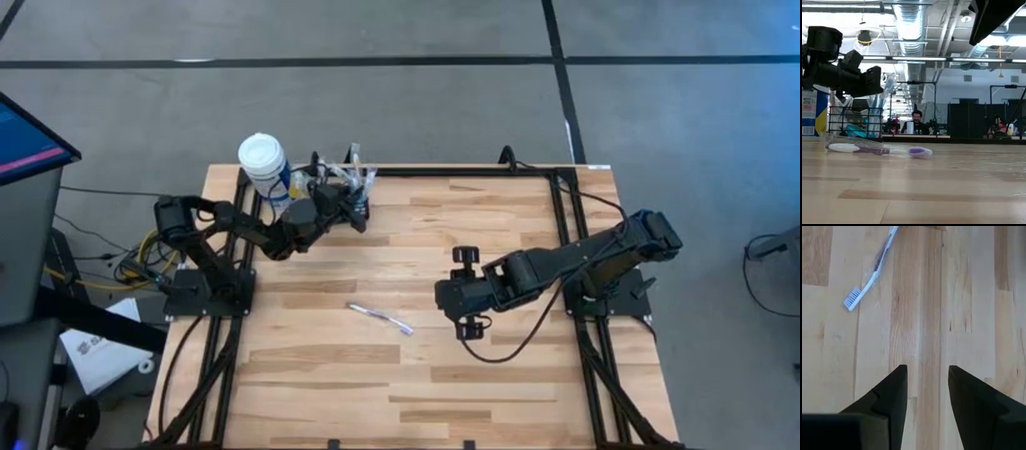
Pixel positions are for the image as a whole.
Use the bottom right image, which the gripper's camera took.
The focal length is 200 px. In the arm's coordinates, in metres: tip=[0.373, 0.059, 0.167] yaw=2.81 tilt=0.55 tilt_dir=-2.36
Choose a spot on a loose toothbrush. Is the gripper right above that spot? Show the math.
Loose toothbrush: at (873, 277)
Where the gripper would land: (882, 367)
Error right in the image: about -0.017 m
Error up in the image: about 0.126 m
Image right, in the arm's axes = (cos(yaw), sin(yaw)) = (cos(2.81), sin(2.81)) = (-0.946, 0.326)
Image up, in the arm's axes = (-sin(yaw), cos(yaw)) = (-0.326, -0.946)
Move = error right * image right + error up * image up = -0.017 * (-0.946, 0.326) + 0.126 * (-0.326, -0.946) = (-0.025, -0.125) m
Target = tip + move = (0.373, 0.059) + (-0.025, -0.125) = (0.348, -0.066) m
Distance to move = sqrt((-0.025)^2 + (-0.125)^2) = 0.127 m
Lined up (within 0.02 m)? 0.127 >= 0.02, so no
